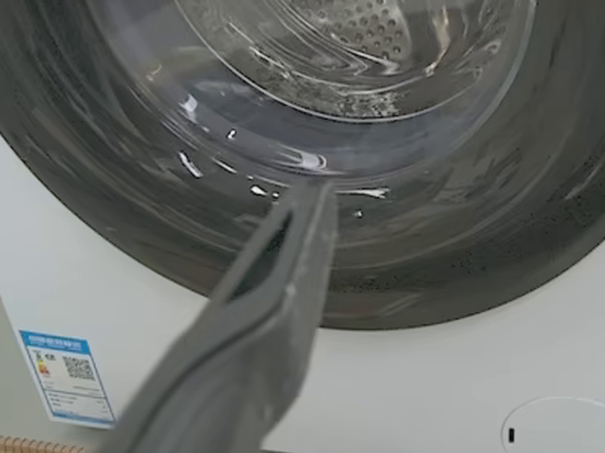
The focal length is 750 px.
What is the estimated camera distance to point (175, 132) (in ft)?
1.81

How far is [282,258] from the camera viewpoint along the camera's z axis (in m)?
0.10

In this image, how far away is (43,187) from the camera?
1.922ft

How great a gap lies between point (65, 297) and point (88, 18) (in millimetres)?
269

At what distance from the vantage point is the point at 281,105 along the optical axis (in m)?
0.55

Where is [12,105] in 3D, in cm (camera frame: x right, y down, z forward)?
(-19.4, -8.5, 55.2)

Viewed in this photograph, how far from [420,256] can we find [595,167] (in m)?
0.14

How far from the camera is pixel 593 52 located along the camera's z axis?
383 mm

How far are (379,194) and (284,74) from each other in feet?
0.37

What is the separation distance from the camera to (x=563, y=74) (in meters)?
0.40

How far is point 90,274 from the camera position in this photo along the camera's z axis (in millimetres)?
672

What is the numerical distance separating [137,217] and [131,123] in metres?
0.07

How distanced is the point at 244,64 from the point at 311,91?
0.167 feet

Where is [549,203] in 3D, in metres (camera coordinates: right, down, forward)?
(0.150, -0.014, 0.441)

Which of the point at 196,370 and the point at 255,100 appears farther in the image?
the point at 255,100

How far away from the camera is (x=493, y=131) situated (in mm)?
452

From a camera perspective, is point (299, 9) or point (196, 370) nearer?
point (196, 370)

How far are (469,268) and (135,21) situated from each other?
0.923 feet

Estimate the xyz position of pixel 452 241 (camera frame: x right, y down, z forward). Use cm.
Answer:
(9.8, 1.0, 48.9)

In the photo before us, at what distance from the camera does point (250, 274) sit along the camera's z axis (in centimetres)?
9.8
